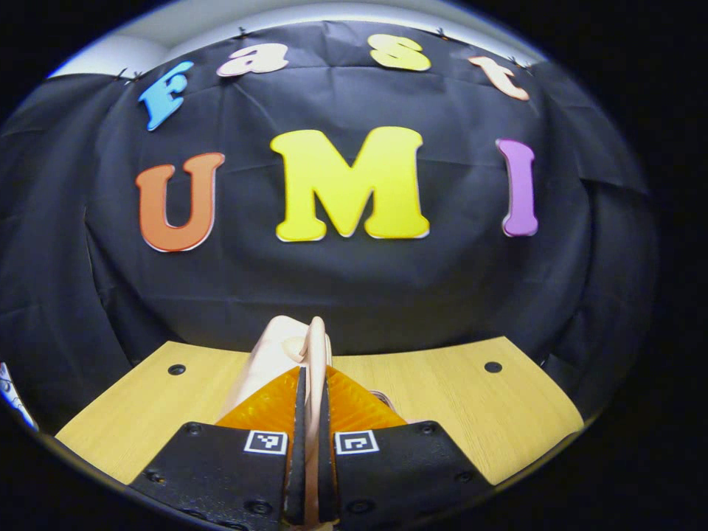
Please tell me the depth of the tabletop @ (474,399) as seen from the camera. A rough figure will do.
37 centimetres
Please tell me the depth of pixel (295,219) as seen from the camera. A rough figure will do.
47 centimetres
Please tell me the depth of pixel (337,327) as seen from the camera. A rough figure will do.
54 centimetres
